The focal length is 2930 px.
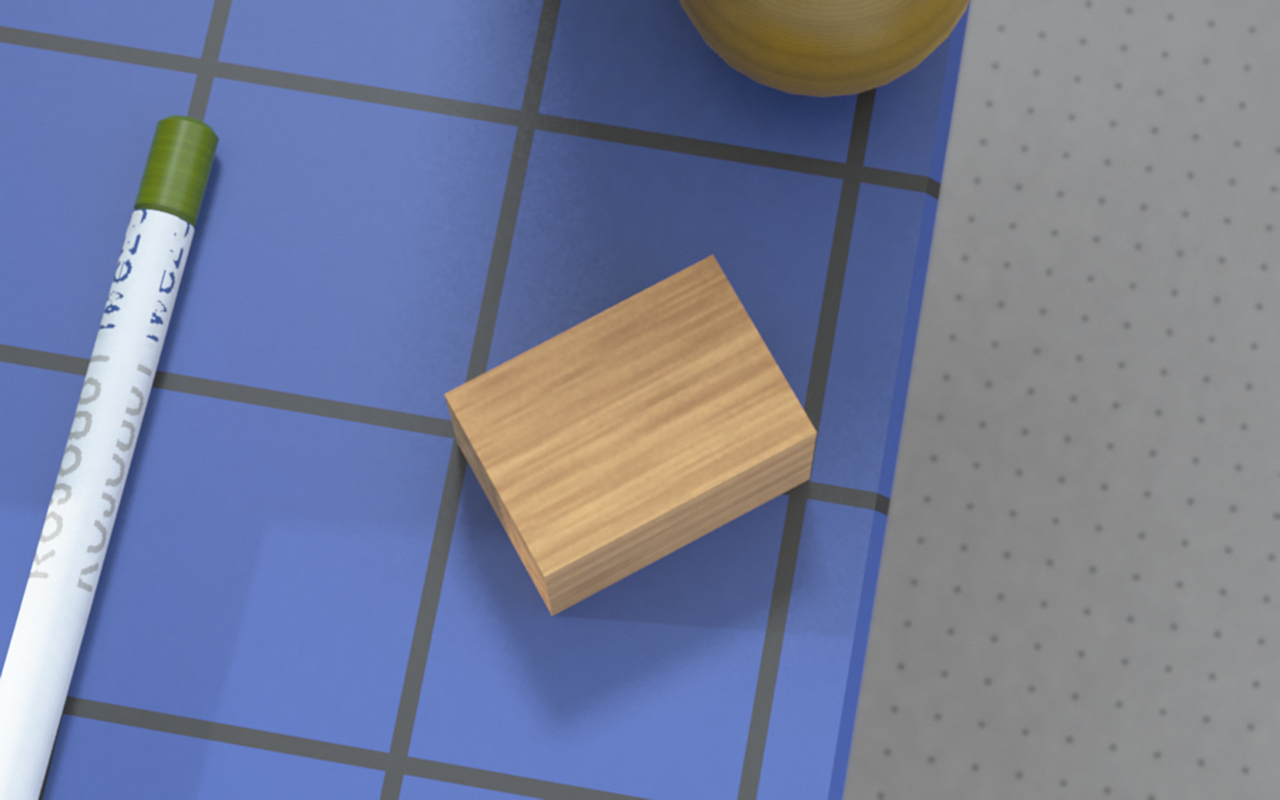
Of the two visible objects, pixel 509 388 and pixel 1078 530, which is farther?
pixel 1078 530

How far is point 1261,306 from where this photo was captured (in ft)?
4.446

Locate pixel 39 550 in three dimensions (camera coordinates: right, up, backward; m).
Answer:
(-0.080, -0.020, -0.390)

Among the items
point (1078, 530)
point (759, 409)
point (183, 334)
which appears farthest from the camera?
point (1078, 530)

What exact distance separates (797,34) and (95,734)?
131 mm

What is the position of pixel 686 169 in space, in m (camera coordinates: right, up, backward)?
(0.007, 0.032, -0.411)

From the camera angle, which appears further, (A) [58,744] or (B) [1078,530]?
(B) [1078,530]

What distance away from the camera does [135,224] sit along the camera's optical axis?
402mm

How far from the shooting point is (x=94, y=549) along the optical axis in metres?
0.390

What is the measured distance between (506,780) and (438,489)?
0.134ft

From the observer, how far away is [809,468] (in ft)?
1.288

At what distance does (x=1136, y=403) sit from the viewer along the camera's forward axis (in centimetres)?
134.3

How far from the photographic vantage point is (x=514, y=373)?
0.379 metres

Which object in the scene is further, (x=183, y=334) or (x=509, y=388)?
(x=183, y=334)

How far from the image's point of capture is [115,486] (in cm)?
39.3

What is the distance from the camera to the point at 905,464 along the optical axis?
133.6cm

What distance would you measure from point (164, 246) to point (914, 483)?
954mm

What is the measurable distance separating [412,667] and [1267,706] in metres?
0.967

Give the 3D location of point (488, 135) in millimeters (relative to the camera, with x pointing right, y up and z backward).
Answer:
(-21, 37, -413)

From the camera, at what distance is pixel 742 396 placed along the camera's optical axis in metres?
0.378

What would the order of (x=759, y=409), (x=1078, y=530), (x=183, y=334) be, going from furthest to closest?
(x=1078, y=530) → (x=183, y=334) → (x=759, y=409)

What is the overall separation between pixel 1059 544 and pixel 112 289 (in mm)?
964

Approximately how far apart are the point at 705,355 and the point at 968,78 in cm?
103.1
